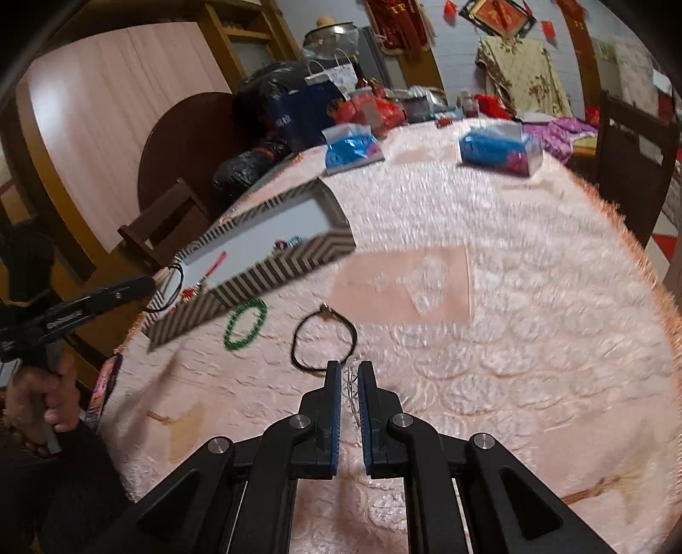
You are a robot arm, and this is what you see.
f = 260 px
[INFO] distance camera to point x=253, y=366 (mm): 233
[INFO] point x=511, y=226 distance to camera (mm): 243
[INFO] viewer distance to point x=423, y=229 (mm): 290
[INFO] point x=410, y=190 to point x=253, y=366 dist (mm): 331
